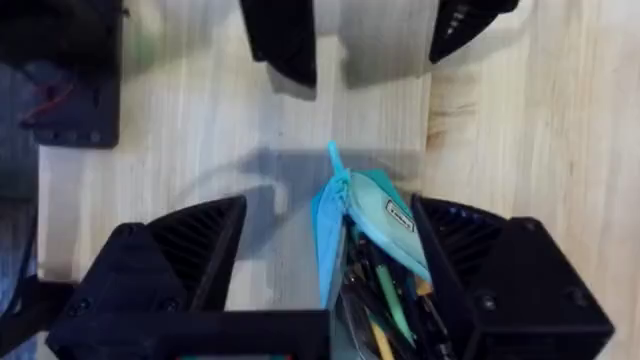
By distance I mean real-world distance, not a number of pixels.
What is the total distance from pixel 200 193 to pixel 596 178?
38.5cm

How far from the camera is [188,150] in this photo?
34.3 cm

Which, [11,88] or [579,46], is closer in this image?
[11,88]

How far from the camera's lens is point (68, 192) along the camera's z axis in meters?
0.34

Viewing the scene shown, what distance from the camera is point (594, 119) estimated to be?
13.96 inches

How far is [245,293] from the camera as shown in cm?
35.4

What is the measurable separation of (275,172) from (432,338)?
20.8 centimetres

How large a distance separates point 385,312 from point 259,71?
0.806 ft

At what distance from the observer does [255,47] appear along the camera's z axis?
219 millimetres

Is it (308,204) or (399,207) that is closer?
(399,207)

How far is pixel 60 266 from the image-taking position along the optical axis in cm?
34.6

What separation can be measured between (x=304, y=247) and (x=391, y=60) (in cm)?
19.6

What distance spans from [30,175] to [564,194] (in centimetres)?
51.3

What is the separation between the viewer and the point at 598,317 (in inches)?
4.24

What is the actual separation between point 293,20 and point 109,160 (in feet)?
0.78

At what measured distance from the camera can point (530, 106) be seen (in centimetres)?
35.1

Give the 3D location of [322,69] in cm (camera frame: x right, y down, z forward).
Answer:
(-0.2, -9.9, 34.2)

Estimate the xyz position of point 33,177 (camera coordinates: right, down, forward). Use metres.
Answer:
(-0.274, 0.002, 0.345)

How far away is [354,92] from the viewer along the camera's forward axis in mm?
345

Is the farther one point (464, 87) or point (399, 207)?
point (464, 87)

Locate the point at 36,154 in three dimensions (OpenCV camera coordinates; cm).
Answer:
(-26.8, -1.9, 34.0)
